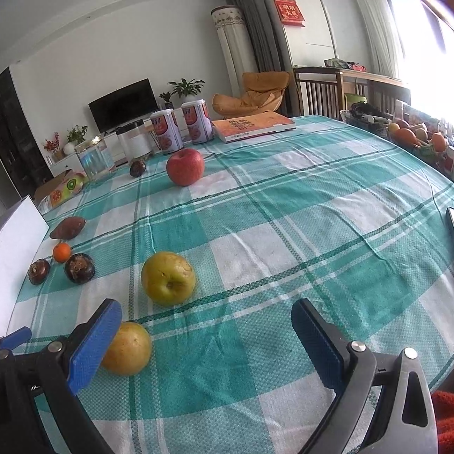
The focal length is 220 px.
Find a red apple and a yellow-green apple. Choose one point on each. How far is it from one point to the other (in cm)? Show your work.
Red apple: pixel (185, 166), depth: about 34.2 cm
Yellow-green apple: pixel (167, 276), depth: about 17.5 cm
Difference in the image plane: about 15.3 cm
Depth difference = 34.2 - 17.5 = 16.7 cm
Straight-line distance = sqrt(difference in the image plane^2 + depth difference^2) = sqrt(15.3^2 + 16.7^2) = 22.6 cm
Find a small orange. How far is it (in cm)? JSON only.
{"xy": [63, 251], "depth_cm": 29.5}
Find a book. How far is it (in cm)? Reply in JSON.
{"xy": [232, 130], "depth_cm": 50.3}
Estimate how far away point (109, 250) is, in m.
0.287
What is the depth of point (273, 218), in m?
0.255
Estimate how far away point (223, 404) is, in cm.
12.0
